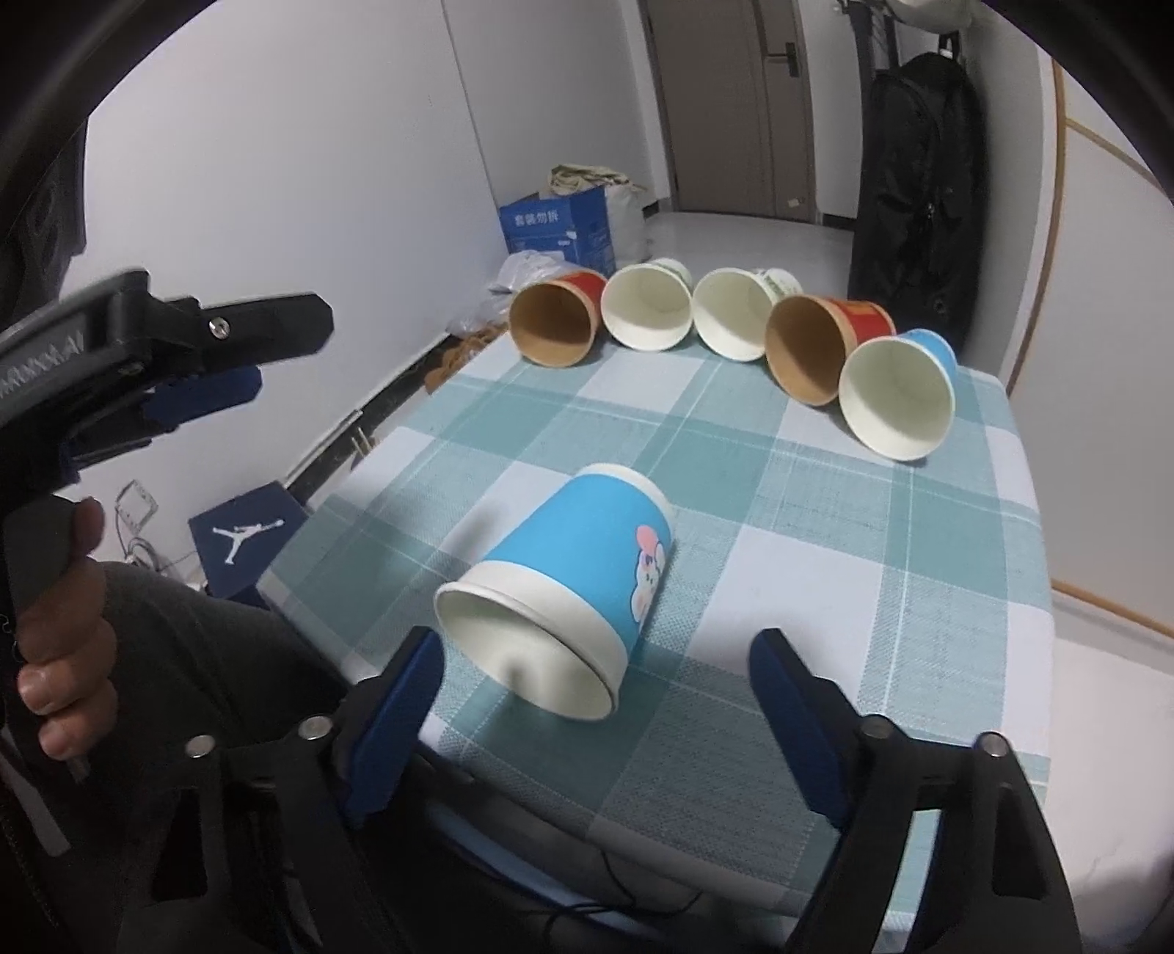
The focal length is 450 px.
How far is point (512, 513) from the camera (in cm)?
24.5
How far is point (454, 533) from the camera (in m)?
0.242
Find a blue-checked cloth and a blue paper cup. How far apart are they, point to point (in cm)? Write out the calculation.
Blue-checked cloth: at (907, 581), depth ≈ 17.4 cm
Blue paper cup: at (552, 610), depth ≈ 12.4 cm
Difference in the image plane ≈ 15.7 cm
Depth difference = 17.4 - 12.4 = 5.0 cm
Distance = √(difference in the image plane² + depth difference²) = √(15.7² + 5.0²) = 16.5 cm
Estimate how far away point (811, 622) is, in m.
0.173
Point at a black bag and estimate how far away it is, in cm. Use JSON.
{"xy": [902, 236], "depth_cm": 36.6}
